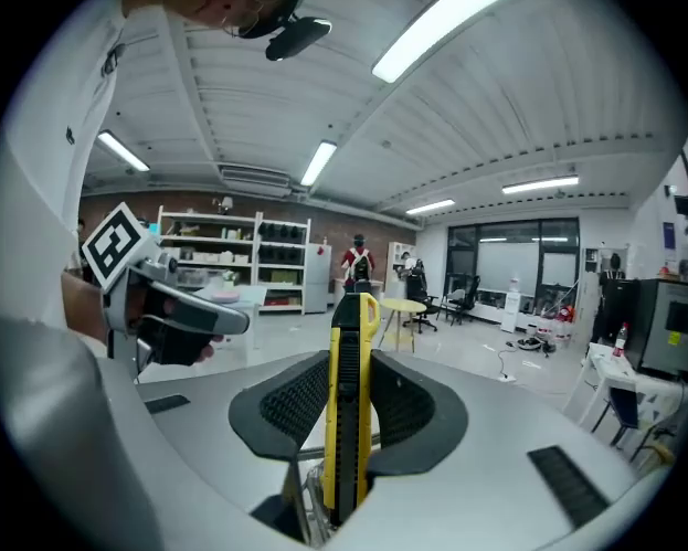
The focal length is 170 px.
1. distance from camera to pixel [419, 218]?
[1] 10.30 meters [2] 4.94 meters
[2] 4.94 meters
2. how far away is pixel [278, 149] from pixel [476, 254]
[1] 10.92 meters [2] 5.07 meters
[2] 5.07 meters
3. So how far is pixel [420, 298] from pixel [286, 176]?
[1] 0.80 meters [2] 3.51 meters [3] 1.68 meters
[2] 3.51 meters
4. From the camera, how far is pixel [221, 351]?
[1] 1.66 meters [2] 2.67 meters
[1] 1.66 meters
